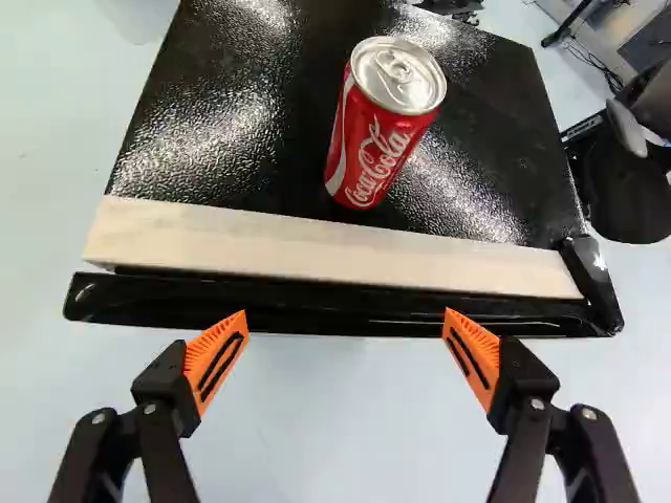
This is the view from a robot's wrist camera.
The width across the red drink can at 380,130 works out to 53 mm.
The real-world distance between the red drink can at 380,130 and the black fridge door at 316,306 is approximately 125 mm.
